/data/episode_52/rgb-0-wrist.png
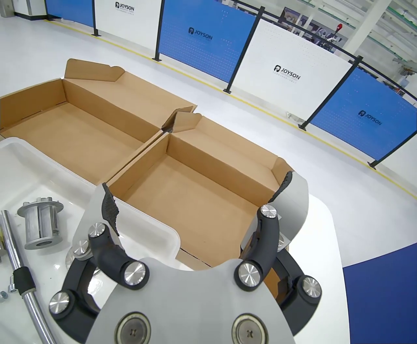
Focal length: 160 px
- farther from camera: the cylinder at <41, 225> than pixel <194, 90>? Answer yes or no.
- no
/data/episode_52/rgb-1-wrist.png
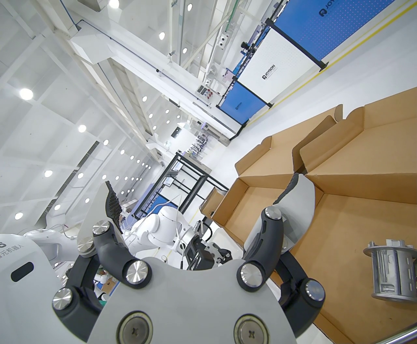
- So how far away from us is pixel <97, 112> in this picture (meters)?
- 3.600 m
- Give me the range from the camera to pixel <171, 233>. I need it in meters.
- 0.469 m
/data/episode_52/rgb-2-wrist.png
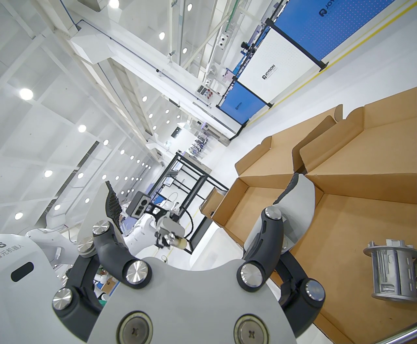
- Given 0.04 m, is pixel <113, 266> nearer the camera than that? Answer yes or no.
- no
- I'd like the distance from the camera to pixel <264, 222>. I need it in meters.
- 0.076 m
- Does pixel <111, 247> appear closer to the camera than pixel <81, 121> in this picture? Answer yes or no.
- yes
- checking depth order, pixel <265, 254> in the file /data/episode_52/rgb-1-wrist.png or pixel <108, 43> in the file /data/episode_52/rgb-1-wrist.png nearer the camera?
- pixel <265, 254> in the file /data/episode_52/rgb-1-wrist.png
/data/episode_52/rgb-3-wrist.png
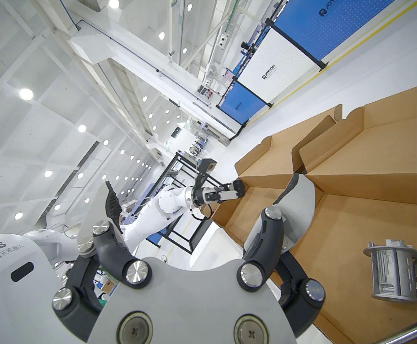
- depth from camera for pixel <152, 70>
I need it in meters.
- 2.871 m
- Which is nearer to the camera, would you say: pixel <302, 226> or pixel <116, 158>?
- pixel <302, 226>
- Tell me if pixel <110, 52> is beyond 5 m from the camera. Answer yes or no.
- no
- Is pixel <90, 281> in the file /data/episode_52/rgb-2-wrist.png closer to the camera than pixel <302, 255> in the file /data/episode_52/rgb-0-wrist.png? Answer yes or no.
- yes
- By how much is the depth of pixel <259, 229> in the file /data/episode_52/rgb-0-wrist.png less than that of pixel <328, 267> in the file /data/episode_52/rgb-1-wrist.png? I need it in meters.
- 0.165 m
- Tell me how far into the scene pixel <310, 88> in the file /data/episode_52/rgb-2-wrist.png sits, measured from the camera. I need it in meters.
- 2.398 m
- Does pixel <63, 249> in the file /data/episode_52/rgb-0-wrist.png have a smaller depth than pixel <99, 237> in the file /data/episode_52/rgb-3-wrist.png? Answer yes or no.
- no
